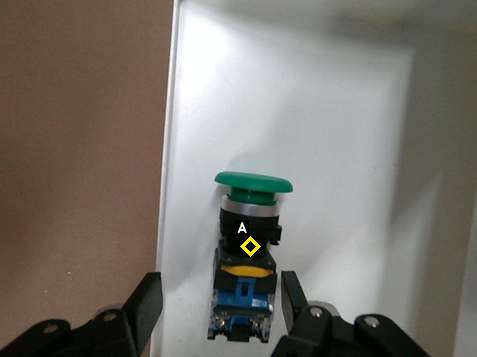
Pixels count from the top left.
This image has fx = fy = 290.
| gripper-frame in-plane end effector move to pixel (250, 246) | 0.015 metres right, 0.031 metres up |
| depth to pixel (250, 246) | 0.136 metres |
